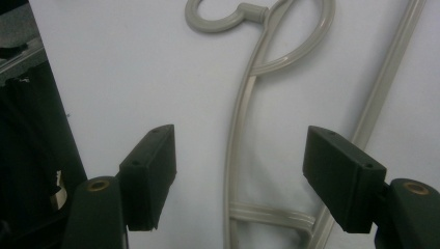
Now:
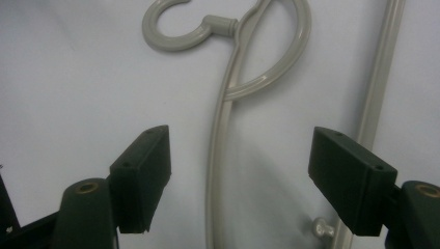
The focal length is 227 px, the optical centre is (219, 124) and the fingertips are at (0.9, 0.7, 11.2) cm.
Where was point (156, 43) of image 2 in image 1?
[195, 24]
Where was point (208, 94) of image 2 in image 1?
[236, 70]
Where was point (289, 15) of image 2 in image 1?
[315, 5]
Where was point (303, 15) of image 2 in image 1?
[328, 6]
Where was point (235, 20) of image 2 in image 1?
[265, 8]
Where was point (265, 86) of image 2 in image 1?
[286, 65]
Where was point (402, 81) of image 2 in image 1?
[412, 71]
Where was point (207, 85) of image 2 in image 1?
[235, 62]
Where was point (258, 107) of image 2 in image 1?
[278, 83]
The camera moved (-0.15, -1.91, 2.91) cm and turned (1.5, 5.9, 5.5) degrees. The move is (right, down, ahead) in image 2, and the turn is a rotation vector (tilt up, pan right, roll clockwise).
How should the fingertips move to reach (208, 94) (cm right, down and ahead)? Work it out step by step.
Same point in image 1: (236, 70)
Lens distortion: small
Corrected for the turn = (236, 70) rotated by (-1.5, -5.9, -5.5) degrees = (208, 76)
Parallax in y = 76 - 94 = -18 px
Pixels from centre = 76 - 124 = -48 px
Depth = (focal length * move down - pixels from centre * move ahead) / parallax = (227 * (-1.91) - (-48) * 2.91) / (-18) = (-433.57 - (-139.68)) / (-18) = -293.89 / (-18) = 16.3 cm
Right of the camera = (x - centre x) * depth / focal length = (208 - 219) * 16.3 / 227 = -0.8 cm
Down from the camera = (y - centre y) * depth / focal length = (94 - 124) * 16.3 / 227 = -2.2 cm
Offset = (right, down, depth) - fingertips = (-0.8, -2.2, 16.3) - (0.9, 0.7, 11.2) = (-1.7, -2.9, 5.1) cm
Between the fingers? no
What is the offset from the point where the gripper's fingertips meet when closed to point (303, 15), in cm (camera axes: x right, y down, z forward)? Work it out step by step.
Same point in image 1: (328, 6)
Lens distortion: small
Corrected for the turn = (328, 6) rotated by (-1.5, -5.9, -5.5) degrees = (289, 10)
Parallax in x = 289 - 303 = -14 px
Pixels from centre = 289 - 219 = 70 px
Depth = (focal length * move right - pixels from centre * move ahead) / parallax = (227 * (-0.15) - 70 * 2.91) / (-14) = (-34.05 - 203.7) / (-14) = -237.75 / (-14) = 17.0 cm
Right of the camera ≈ 6.4 cm
Down from the camera ≈ -8.3 cm
Offset = (right, down, depth) - fingertips = (6.4, -8.3, 17.0) - (0.9, 0.7, 11.2) = (5.5, -9.0, 5.8) cm
Between the fingers? no
